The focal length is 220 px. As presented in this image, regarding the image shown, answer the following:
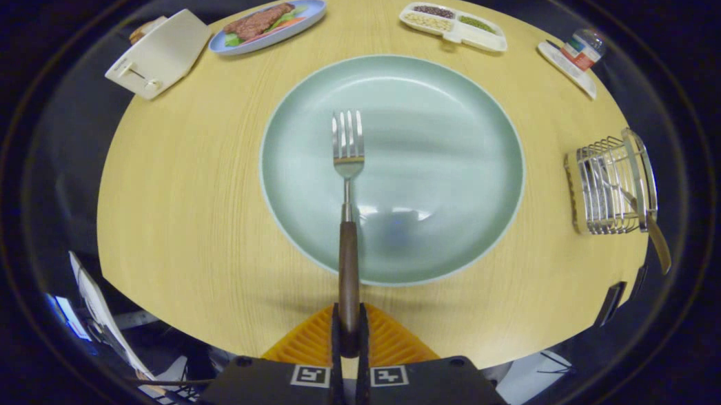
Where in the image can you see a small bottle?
[582, 47]

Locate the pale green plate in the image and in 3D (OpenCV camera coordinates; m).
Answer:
[462,111], at (0.093, -0.097, 0.172)

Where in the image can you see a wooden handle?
(656, 235)

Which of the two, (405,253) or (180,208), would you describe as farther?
(180,208)

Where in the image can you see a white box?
[160, 54]

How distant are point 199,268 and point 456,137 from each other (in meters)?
0.281

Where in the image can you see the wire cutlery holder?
(610,187)

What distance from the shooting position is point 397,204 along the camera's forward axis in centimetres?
16.5

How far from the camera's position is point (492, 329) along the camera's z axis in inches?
5.61

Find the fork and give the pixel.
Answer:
(347, 166)

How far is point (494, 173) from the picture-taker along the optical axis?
0.159m

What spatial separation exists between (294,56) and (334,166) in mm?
196

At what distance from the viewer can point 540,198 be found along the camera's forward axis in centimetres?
16.3

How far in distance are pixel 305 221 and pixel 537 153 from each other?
0.238m

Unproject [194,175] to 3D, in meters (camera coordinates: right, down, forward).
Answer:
(-0.179, -0.036, 0.190)

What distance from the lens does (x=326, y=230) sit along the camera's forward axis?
16.0cm

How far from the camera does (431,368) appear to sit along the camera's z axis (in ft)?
0.184

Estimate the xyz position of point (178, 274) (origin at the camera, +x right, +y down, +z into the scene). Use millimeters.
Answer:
(-200, 88, 169)

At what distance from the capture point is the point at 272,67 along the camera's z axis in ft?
0.693

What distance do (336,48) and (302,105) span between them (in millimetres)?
131

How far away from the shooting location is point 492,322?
5.68 inches

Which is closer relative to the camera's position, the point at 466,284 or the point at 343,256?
the point at 343,256
